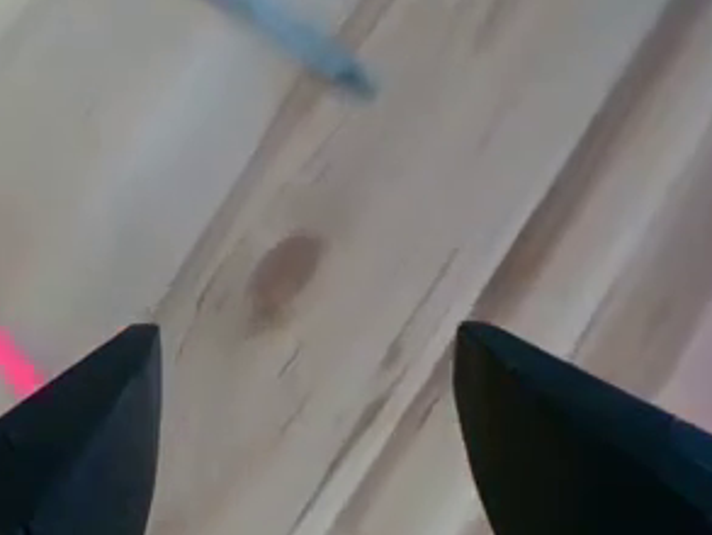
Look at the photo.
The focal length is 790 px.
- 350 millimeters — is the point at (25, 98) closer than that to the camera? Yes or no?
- yes
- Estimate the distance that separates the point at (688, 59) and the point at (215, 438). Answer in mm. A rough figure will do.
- Around 231 millimeters.
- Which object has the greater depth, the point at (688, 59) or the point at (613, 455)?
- The farther one is the point at (688, 59).
